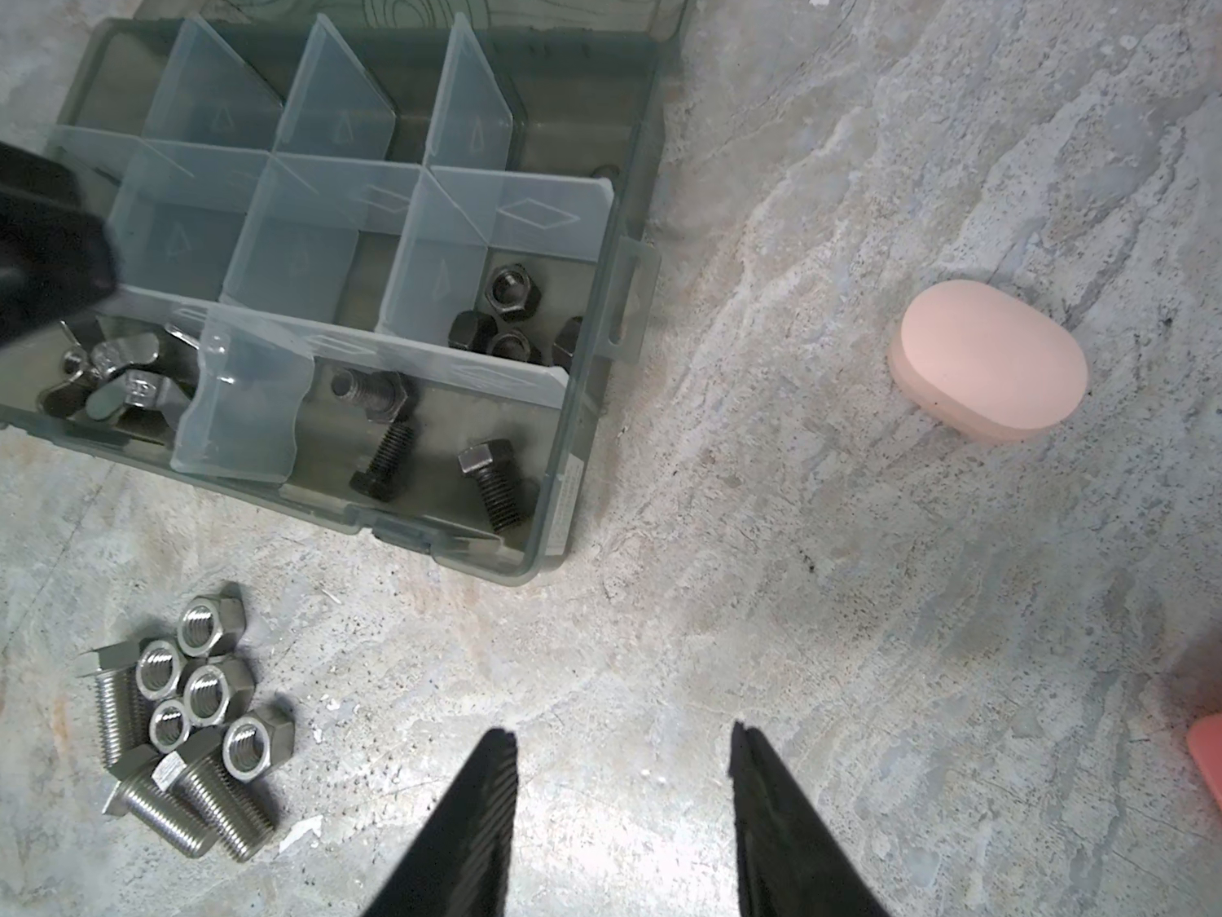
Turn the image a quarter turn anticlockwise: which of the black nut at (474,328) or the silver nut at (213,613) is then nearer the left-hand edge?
the black nut
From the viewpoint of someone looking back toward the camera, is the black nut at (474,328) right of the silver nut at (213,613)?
no
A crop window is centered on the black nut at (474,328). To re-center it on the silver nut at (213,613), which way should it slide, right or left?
left
